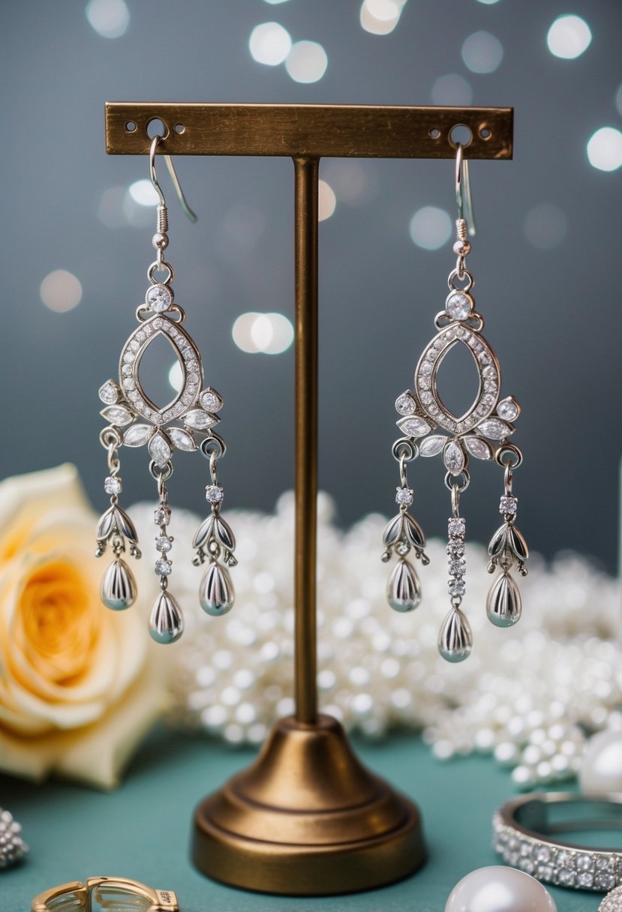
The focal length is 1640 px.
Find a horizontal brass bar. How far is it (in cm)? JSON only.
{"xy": [305, 129], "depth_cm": 27.8}
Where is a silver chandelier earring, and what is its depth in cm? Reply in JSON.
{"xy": [455, 455], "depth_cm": 27.5}
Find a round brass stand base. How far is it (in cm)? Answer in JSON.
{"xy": [307, 820], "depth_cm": 28.8}
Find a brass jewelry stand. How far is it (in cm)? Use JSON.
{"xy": [308, 754], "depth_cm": 29.6}
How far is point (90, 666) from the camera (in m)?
0.335
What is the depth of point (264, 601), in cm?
36.3
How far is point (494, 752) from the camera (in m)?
0.351
